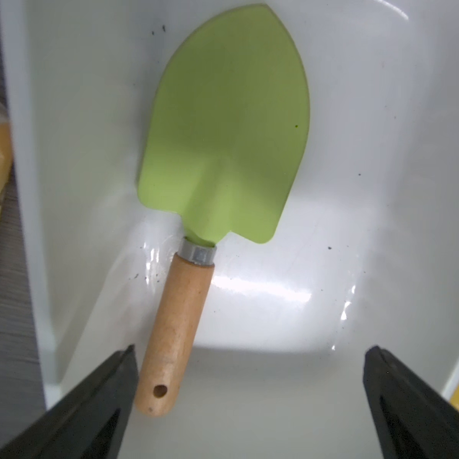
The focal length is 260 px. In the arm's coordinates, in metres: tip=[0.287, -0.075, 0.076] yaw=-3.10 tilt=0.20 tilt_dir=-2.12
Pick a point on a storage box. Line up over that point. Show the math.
Storage box: pixel (429, 159)
Where the gripper would land: (232, 279)
Offset right in the picture ≈ 0.101 m
Offset up in the picture ≈ 0.066 m
Picture right, in the arm's axes = (cos(yaw), sin(yaw)) = (cos(-3.10), sin(-3.10)) = (-0.999, -0.042)
Picture up, in the arm's axes = (-sin(yaw), cos(yaw)) = (0.042, -0.999)
Move = offset right × picture right + offset up × picture up = 0.101 × (-0.999, -0.042) + 0.066 × (0.042, -0.999) = (-0.098, -0.070) m
Target = tip + move = (0.287, -0.075) + (-0.098, -0.070) = (0.189, -0.145) m
Length of the move = √((-0.098)² + (-0.070)²) = 0.120 m
Lined up to begin with (within 0.02 m)? 0.120 ≥ 0.02, so no
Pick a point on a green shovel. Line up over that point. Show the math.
Green shovel: pixel (226, 131)
Where the gripper would land: (232, 279)
Offset right in the picture ≈ -0.003 m
Offset up in the picture ≈ 0.079 m
Picture right, in the arm's axes = (cos(yaw), sin(yaw)) = (cos(-3.10), sin(-3.10)) = (-0.999, -0.042)
Picture up, in the arm's axes = (-sin(yaw), cos(yaw)) = (0.042, -0.999)
Move = offset right × picture right + offset up × picture up = -0.003 × (-0.999, -0.042) + 0.079 × (0.042, -0.999) = (0.006, -0.079) m
Target = tip + move = (0.287, -0.075) + (0.006, -0.079) = (0.293, -0.154) m
Length of the move = √(0.006² + (-0.079)²) = 0.079 m
Lined up to begin with (within 0.02 m)? 0.079 ≥ 0.02, so no
